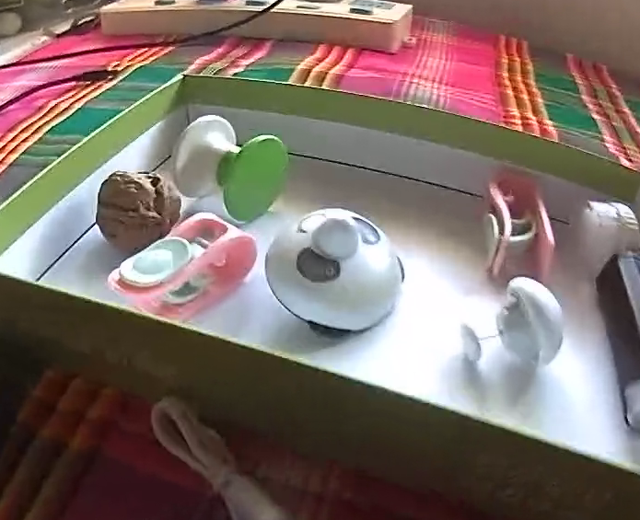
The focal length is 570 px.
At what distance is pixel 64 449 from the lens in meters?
0.133

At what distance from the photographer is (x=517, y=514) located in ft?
0.385

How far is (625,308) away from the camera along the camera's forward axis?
16.4cm

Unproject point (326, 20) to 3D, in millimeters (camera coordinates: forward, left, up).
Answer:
(397, -8, 180)

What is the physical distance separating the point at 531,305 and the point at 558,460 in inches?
2.19

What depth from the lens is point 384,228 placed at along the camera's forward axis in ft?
0.691

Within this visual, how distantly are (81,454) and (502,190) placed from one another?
17.1cm

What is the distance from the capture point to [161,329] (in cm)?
12.2

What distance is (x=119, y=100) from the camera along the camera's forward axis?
0.316 metres

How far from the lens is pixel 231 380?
0.124 metres

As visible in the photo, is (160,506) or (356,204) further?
(356,204)

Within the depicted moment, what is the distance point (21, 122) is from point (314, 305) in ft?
0.795

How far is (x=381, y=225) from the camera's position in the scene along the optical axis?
8.37 inches

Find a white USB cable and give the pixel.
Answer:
(240, 504)

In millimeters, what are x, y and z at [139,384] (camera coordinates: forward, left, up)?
(140, 47, -32)

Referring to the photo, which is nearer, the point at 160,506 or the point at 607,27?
the point at 160,506

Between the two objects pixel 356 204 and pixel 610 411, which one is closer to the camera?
pixel 610 411

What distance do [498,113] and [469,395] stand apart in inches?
8.71
